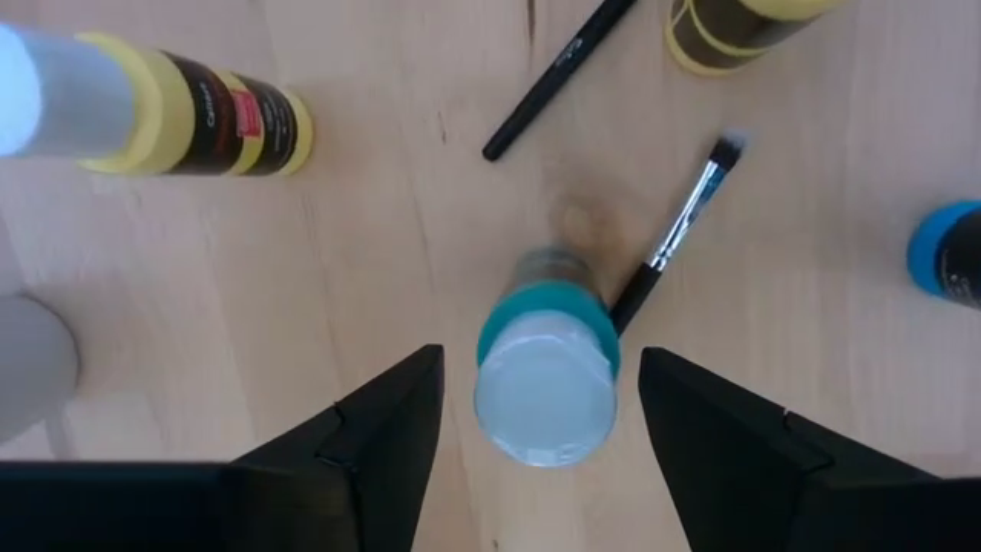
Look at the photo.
Does the white cap @ (546, 376) miss out on being the less distant of it and the brush @ (673, 230) from the lens?
no
If I flick the blue cap @ (943, 252) sideways toward whichever left-or-right border of the image is farthest, does it go right or left?
left
With x increasing toward the image's left edge, which of the blue cap @ (943, 252) or the white cap @ (546, 376) has the larger x?
the white cap
Cropping slivers off the image's upper edge, which object is lost sooner, the white cap @ (546, 376) or the yellow bottle @ (183, 124)?
the yellow bottle
To wedge a folded napkin into the gap between the white cap @ (546, 376) and the yellow bottle @ (183, 124), which side of the white cap @ (546, 376) should it go against, from the camera's view: left or right?
left
If the camera pans steadily, which direction, left or right, keeps the yellow bottle @ (183, 124) in view the longest?
left
